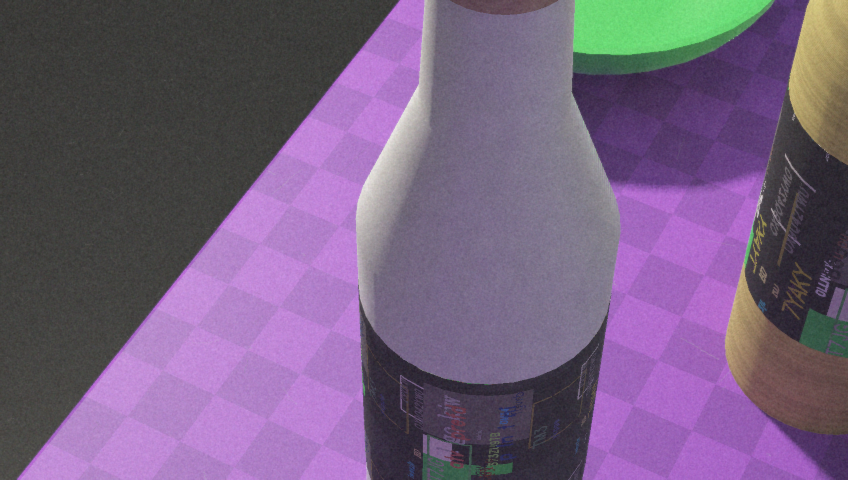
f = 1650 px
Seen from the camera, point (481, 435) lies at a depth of 39 cm.
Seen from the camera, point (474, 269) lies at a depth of 35 cm.
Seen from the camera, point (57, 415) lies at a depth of 163 cm.
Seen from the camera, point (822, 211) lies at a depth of 43 cm.
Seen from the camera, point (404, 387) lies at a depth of 39 cm.
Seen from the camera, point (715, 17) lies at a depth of 60 cm.
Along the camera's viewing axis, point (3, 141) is 186 cm out.
